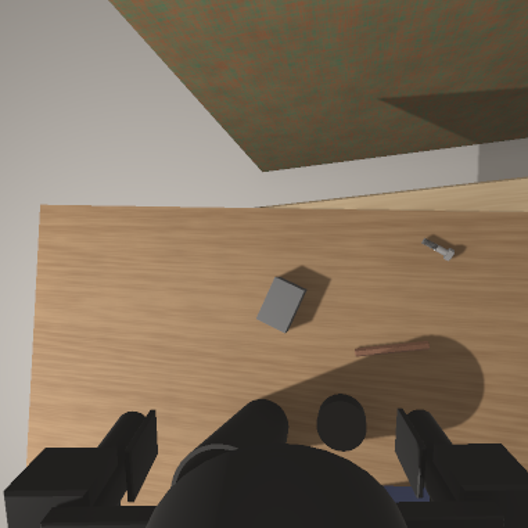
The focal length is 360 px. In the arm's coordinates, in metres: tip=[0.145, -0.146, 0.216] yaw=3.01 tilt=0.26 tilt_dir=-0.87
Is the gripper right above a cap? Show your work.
Cap: pixel (341, 423)
Spot straight below the gripper: (317, 340)
Gap right in the picture: about 0.022 m
Gap up in the picture: about -0.067 m
Picture right, in the arm's axes = (cos(yaw), sin(yaw)) = (cos(3.01), sin(3.01)) = (-0.991, 0.131)
Picture up, in the arm's axes = (-sin(yaw), cos(yaw)) = (-0.131, -0.991)
Move = gap right * picture right + gap up * picture up = 0.022 * (-0.991, 0.131) + (-0.067) * (-0.131, -0.991) = (-0.013, 0.069) m
Goal = tip + move = (0.145, -0.146) + (-0.013, 0.069) = (0.132, -0.077) m
Distance to move = sqrt((-0.013)^2 + 0.069^2) = 0.070 m
Lined up (within 0.02 m)? 0.070 >= 0.02, so no
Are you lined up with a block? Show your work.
Block: pixel (282, 304)
Spot straight below the gripper: (317, 340)
Gap right in the picture: about -0.031 m
Gap up in the picture: about 0.034 m
Picture right, in the arm's axes = (cos(yaw), sin(yaw)) = (cos(3.01), sin(3.01)) = (-0.991, 0.131)
Picture up, in the arm's axes = (-sin(yaw), cos(yaw)) = (-0.131, -0.991)
Move = gap right * picture right + gap up * picture up = -0.031 * (-0.991, 0.131) + 0.034 * (-0.131, -0.991) = (0.026, -0.038) m
Goal = tip + move = (0.145, -0.146) + (0.026, -0.038) = (0.171, -0.184) m
Distance to move = sqrt(0.026^2 + (-0.038)^2) = 0.046 m
Lined up (within 0.02 m)? 0.046 >= 0.02, so no
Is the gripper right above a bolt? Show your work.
Bolt: pixel (440, 248)
Spot straight below the gripper: (317, 340)
Gap right in the picture: about 0.107 m
Gap up in the picture: about 0.085 m
Picture right, in the arm's axes = (cos(yaw), sin(yaw)) = (cos(3.01), sin(3.01)) = (-0.991, 0.131)
Picture up, in the arm's axes = (-sin(yaw), cos(yaw)) = (-0.131, -0.991)
Move = gap right * picture right + gap up * picture up = 0.107 * (-0.991, 0.131) + 0.085 * (-0.131, -0.991) = (-0.117, -0.070) m
Goal = tip + move = (0.145, -0.146) + (-0.117, -0.070) = (0.028, -0.216) m
Distance to move = sqrt((-0.117)^2 + (-0.070)^2) = 0.136 m
Lined up (within 0.02 m)? 0.136 >= 0.02, so no
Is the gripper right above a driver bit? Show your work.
Driver bit: pixel (392, 348)
Spot straight below the gripper: (317, 340)
Gap right in the picture: about 0.067 m
Gap up in the picture: about -0.003 m
Picture right, in the arm's axes = (cos(yaw), sin(yaw)) = (cos(3.01), sin(3.01)) = (-0.991, 0.131)
Picture up, in the arm's axes = (-sin(yaw), cos(yaw)) = (-0.131, -0.991)
Move = gap right * picture right + gap up * picture up = 0.067 * (-0.991, 0.131) + (-0.003) * (-0.131, -0.991) = (-0.066, 0.012) m
Goal = tip + move = (0.145, -0.146) + (-0.066, 0.012) = (0.079, -0.134) m
Distance to move = sqrt((-0.066)^2 + 0.012^2) = 0.067 m
Lined up (within 0.02 m)? 0.067 >= 0.02, so no
